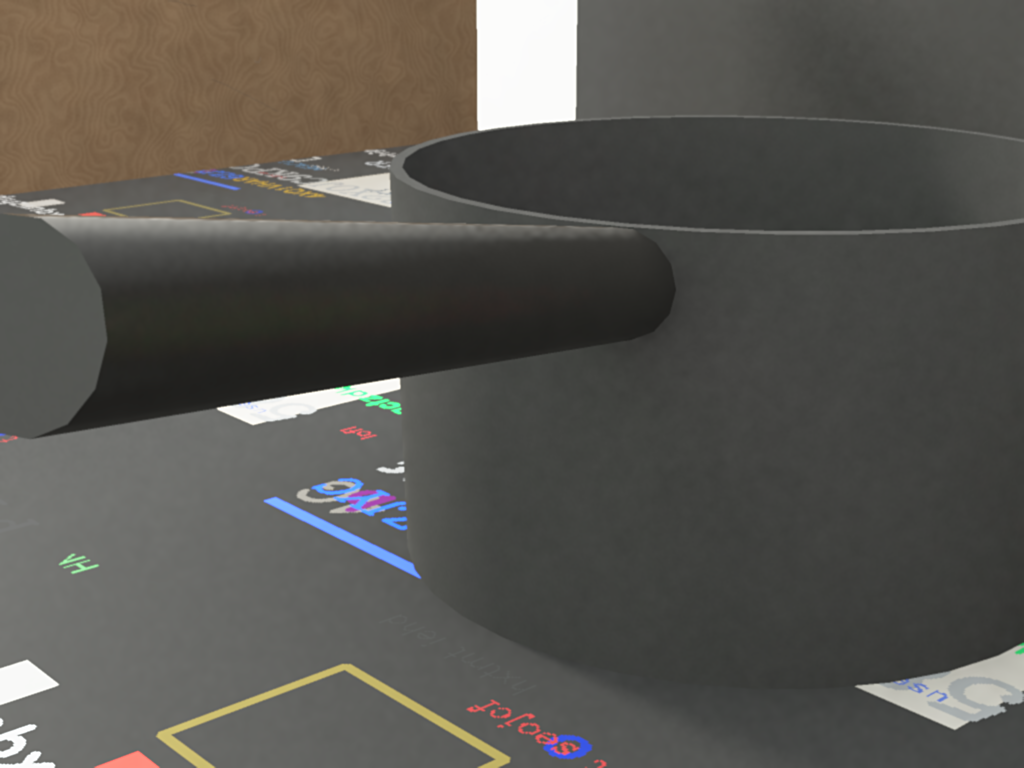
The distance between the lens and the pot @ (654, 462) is 31.7 cm.
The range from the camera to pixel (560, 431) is 32.4 cm.
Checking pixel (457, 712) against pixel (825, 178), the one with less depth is pixel (457, 712).
